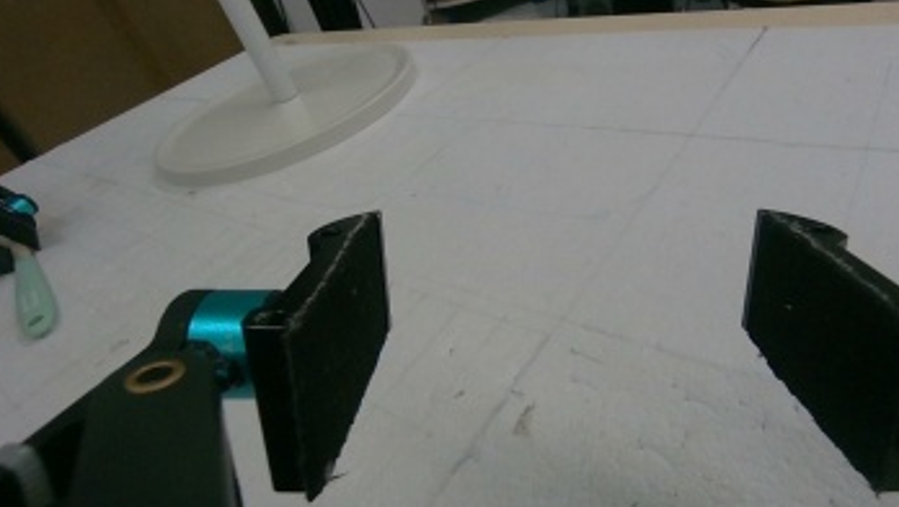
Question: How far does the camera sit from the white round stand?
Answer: 404 mm

